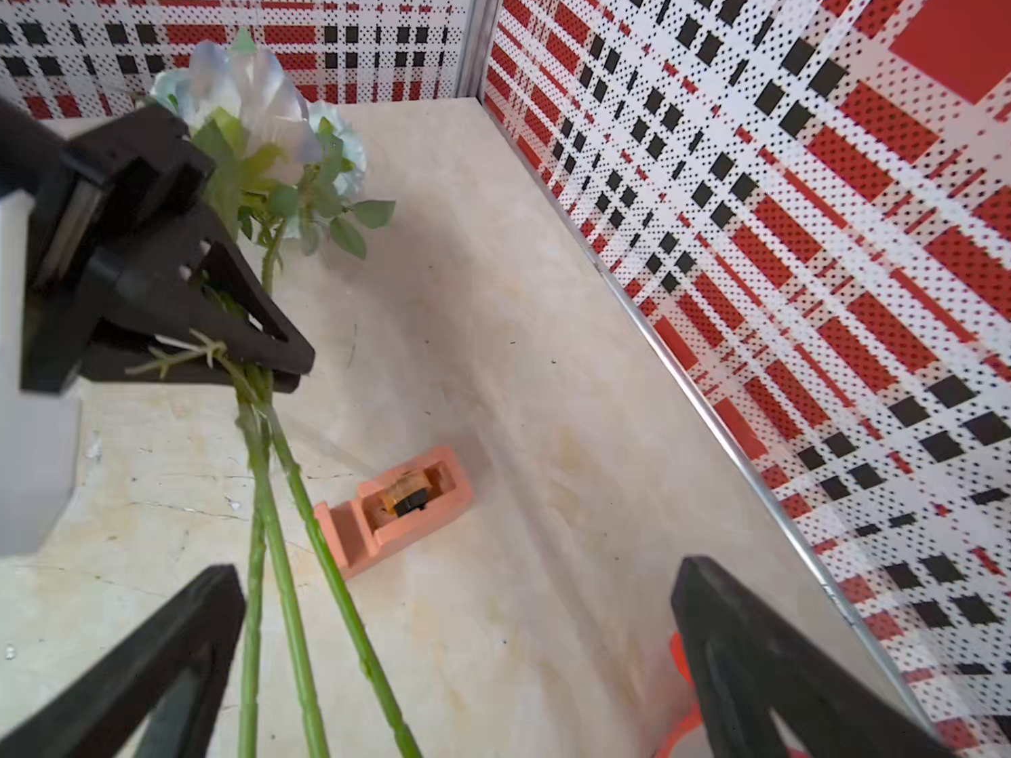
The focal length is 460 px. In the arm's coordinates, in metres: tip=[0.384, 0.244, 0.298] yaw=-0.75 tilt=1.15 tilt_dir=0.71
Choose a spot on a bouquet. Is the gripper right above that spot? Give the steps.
Bouquet: pixel (258, 105)
Spot straight below the gripper: (356, 694)
Gap right in the image ≈ -0.099 m
Gap up in the image ≈ 0.216 m
Image right, in the arm's axes = (cos(yaw), sin(yaw)) = (cos(-0.75), sin(-0.75)) = (0.732, -0.682)
Image up, in the arm's axes = (-sin(yaw), cos(yaw)) = (0.682, 0.732)
Move = gap right · image right + gap up · image up = -0.099 · (0.732, -0.682) + 0.216 · (0.682, 0.732) = (0.075, 0.226) m
Goal = tip + move = (0.384, 0.244) + (0.075, 0.226) = (0.459, 0.470) m
Length of the move = √(0.075² + 0.226²) = 0.238 m
Lined up (within 0.02 m)? 0.238 ≥ 0.02, so no
